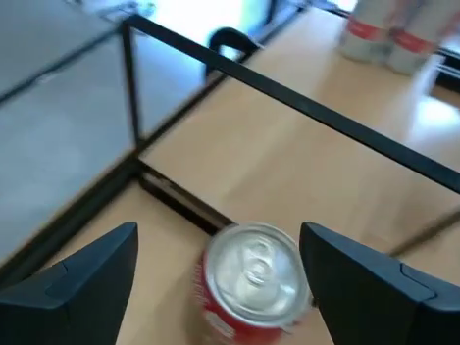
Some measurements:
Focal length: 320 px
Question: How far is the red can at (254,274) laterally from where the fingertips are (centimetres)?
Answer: Should be 2.3 cm right.

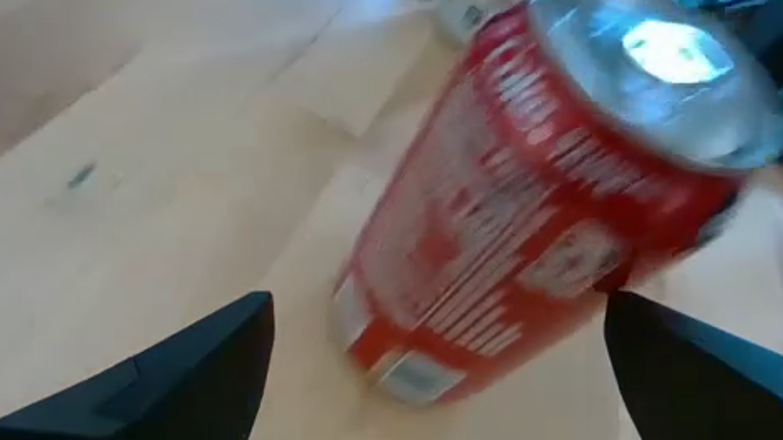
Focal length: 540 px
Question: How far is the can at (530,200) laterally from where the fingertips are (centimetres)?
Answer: Should be 1.6 cm right.

